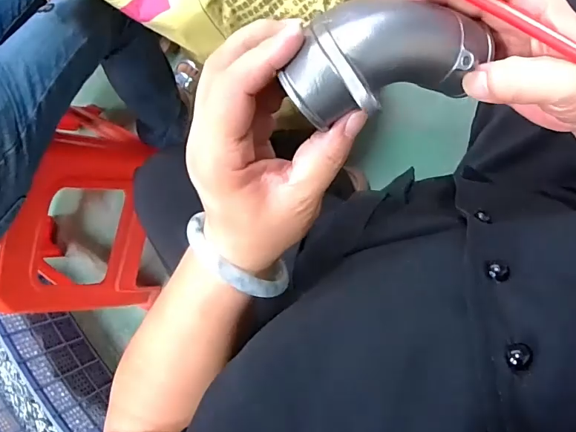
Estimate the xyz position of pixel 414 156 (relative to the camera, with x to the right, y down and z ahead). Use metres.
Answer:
(0.257, -0.121, 0.897)

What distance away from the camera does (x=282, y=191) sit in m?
0.217

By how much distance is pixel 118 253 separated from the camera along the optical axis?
2.860 feet

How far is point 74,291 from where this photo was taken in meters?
0.941

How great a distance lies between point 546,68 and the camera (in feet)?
0.574

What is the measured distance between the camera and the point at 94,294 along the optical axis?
91.8 centimetres

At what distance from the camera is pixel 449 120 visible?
0.903 metres

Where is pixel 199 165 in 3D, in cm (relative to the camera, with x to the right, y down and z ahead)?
(-4.1, -2.2, 20.7)

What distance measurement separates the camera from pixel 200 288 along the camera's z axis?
0.258 meters

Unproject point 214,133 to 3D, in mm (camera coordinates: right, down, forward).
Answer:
(-33, -34, 195)

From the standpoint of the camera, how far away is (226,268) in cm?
24.3

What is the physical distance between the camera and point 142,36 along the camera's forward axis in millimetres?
603
